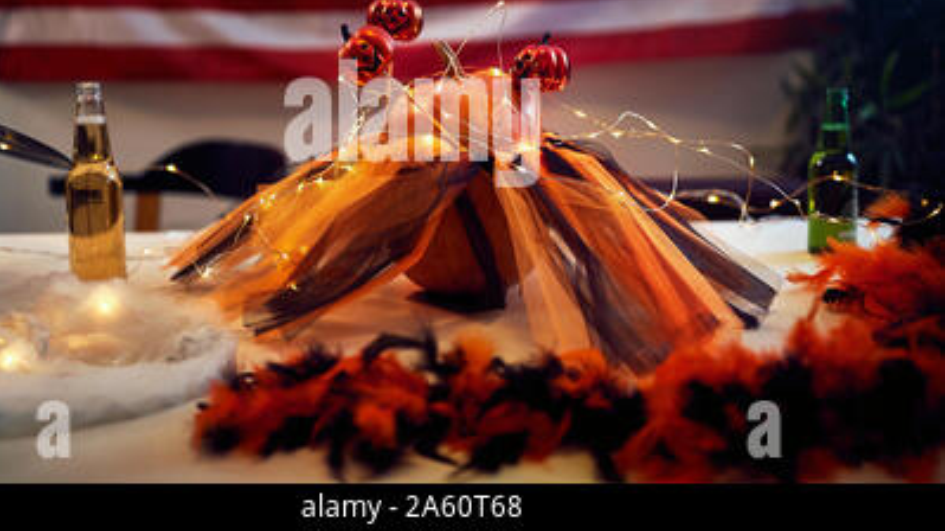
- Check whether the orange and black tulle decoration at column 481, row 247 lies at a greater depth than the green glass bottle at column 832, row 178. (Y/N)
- N.
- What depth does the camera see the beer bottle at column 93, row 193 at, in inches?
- 50 inches.
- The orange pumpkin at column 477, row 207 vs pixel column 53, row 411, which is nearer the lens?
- Pixel column 53, row 411.
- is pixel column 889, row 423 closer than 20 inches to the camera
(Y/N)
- N.
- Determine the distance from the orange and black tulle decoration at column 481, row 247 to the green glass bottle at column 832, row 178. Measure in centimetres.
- 60 centimetres.
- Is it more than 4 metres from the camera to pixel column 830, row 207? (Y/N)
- N.
